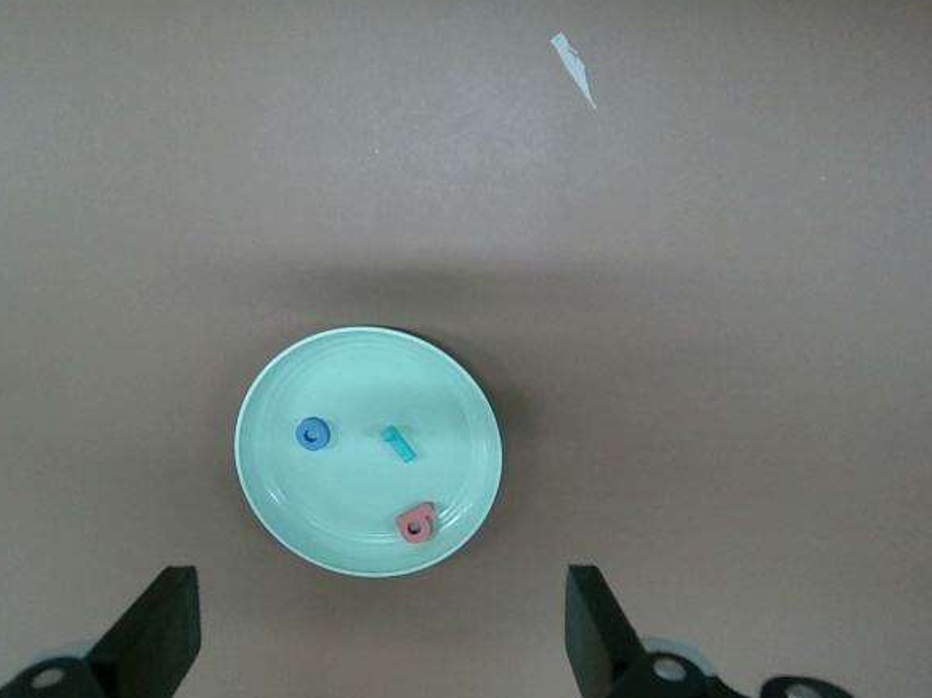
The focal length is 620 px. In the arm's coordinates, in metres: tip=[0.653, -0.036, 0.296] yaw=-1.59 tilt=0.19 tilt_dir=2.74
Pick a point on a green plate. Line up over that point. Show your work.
Green plate: pixel (331, 504)
Going straight down, the gripper lands at: (438, 320)
Offset right in the picture ≈ -0.085 m
Offset up in the picture ≈ -0.146 m
Picture right, in the arm's axes = (cos(yaw), sin(yaw)) = (cos(-1.59), sin(-1.59)) = (-0.019, -1.000)
Picture up, in the arm's axes = (-sin(yaw), cos(yaw)) = (1.000, -0.019)
Move = offset right · picture right + offset up · picture up = -0.085 · (-0.019, -1.000) + (-0.146) · (1.000, -0.019) = (-0.144, 0.088) m
New position = tip + move = (0.653, -0.036) + (-0.144, 0.088) = (0.509, 0.052) m
Length of the move = √((-0.144)² + 0.088²) = 0.169 m
Lined up before moving (within 0.02 m)? 0.169 ≥ 0.02, so no
